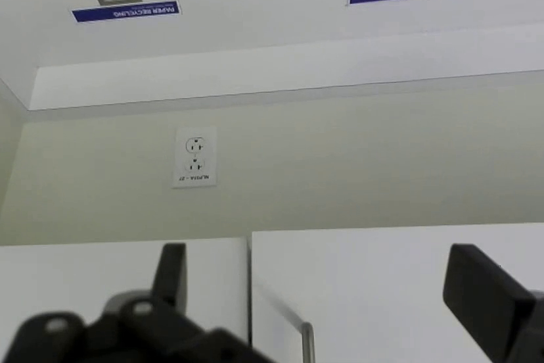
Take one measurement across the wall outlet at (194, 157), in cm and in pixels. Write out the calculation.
Real size ≈ 7.1 cm
Edge pixels: (175, 157), (216, 157)
Size in pixels = 216 − 175 = 41 px
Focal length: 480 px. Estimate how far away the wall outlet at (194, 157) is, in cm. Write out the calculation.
Distance = focal length × real size / size in pixels = 480 × 7.1 / 41 = 83.1 cm
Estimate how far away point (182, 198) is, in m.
0.791
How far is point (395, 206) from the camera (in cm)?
73.5
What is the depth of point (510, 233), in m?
0.355
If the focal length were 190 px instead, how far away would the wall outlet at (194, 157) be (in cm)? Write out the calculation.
Distance = focal length × real size / size in pixels = 190 × 7.1 / 41 = 32.9 cm
